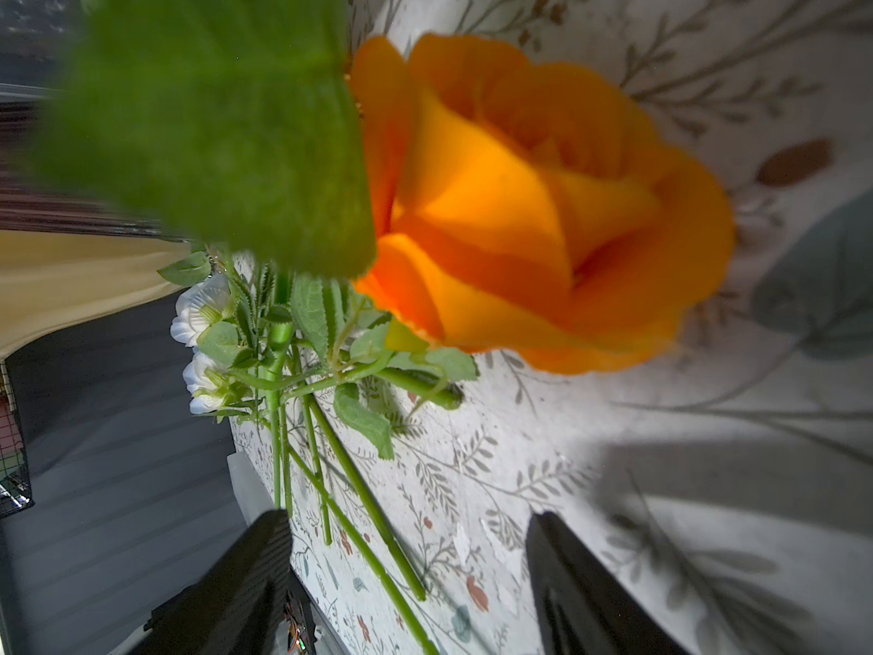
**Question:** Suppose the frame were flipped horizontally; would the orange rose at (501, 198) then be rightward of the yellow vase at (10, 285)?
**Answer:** no

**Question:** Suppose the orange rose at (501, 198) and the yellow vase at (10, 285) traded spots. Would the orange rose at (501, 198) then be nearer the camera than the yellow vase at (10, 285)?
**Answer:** no

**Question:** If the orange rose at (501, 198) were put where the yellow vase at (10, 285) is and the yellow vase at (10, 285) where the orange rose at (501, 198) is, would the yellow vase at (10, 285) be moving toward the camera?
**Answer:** yes

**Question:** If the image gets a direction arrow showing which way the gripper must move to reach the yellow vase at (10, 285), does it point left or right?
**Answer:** left

